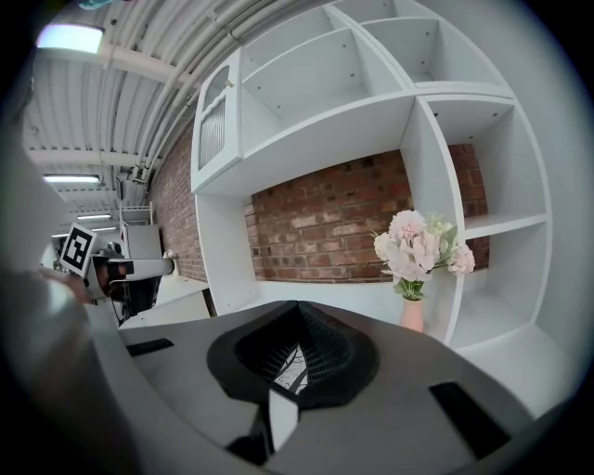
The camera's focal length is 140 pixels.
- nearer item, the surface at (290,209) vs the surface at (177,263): the surface at (290,209)
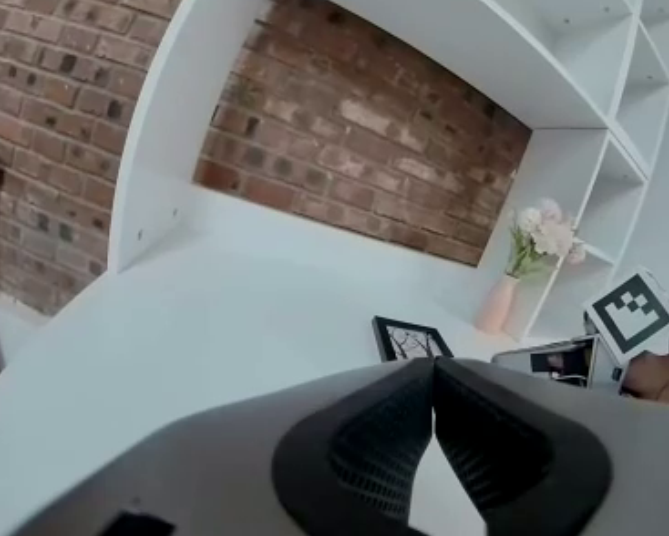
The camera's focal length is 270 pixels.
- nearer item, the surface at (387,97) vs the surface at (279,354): the surface at (279,354)
